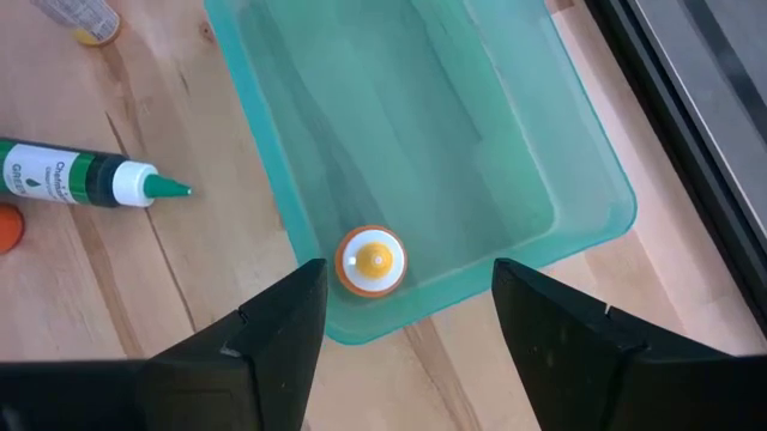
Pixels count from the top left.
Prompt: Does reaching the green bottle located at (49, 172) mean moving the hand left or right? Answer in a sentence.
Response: To line up with the green bottle, the gripper must shift left.

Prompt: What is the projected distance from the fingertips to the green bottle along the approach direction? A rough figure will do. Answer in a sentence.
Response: The fingertips would come level with the green bottle after a forward move of 121 mm.

